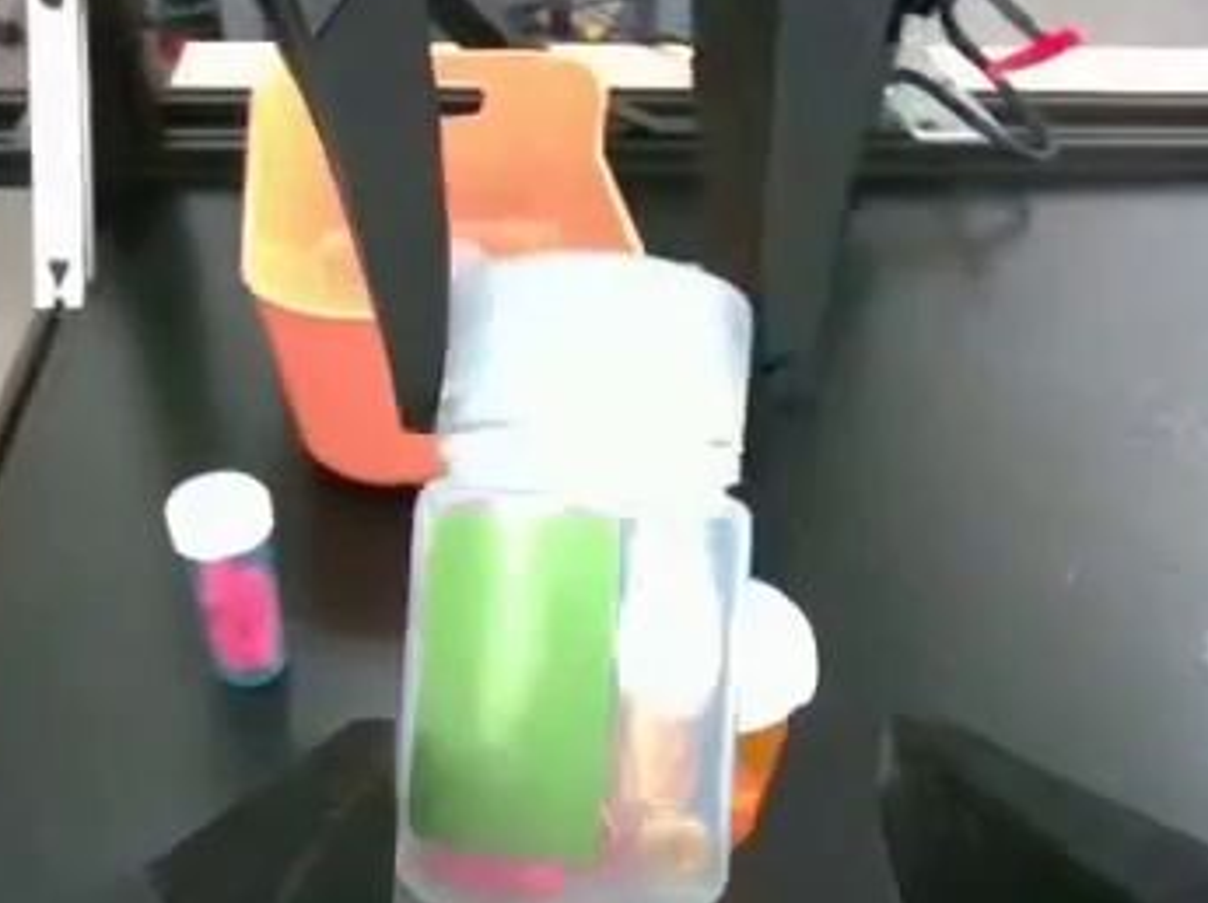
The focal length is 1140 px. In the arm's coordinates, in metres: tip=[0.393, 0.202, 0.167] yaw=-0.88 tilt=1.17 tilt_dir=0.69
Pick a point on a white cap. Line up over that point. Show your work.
White cap: at (218, 505)
Going straight down, the gripper lands at: (662, 781)
Gap right in the image ≈ -0.099 m
Gap up in the image ≈ 0.164 m
Image right, in the arm's axes = (cos(yaw), sin(yaw)) = (cos(-0.88), sin(-0.88)) = (0.637, -0.771)
Image up, in the arm's axes = (-sin(yaw), cos(yaw)) = (0.771, 0.637)
Move = gap right * image right + gap up * image up = -0.099 * (0.637, -0.771) + 0.164 * (0.771, 0.637) = (0.063, 0.181) m
Target = tip + move = (0.393, 0.202) + (0.063, 0.181) = (0.456, 0.383) m
Distance to move = sqrt(0.063^2 + 0.181^2) = 0.192 m
Lined up to begin with (within 0.02 m)? 0.192 >= 0.02, so no
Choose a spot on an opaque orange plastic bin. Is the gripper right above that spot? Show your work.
Opaque orange plastic bin: at (537, 201)
Going straight down, the gripper lands at: (662, 781)
Gap right in the image ≈ -0.020 m
Gap up in the image ≈ 0.421 m
Image right, in the arm's axes = (cos(yaw), sin(yaw)) = (cos(-0.88), sin(-0.88)) = (0.637, -0.771)
Image up, in the arm's axes = (-sin(yaw), cos(yaw)) = (0.771, 0.637)
Move = gap right * image right + gap up * image up = -0.020 * (0.637, -0.771) + 0.421 * (0.771, 0.637) = (0.312, 0.284) m
Target = tip + move = (0.393, 0.202) + (0.312, 0.284) = (0.705, 0.486) m
Distance to move = sqrt(0.312^2 + 0.284^2) = 0.422 m
Lined up (within 0.02 m)? 0.422 >= 0.02, so no
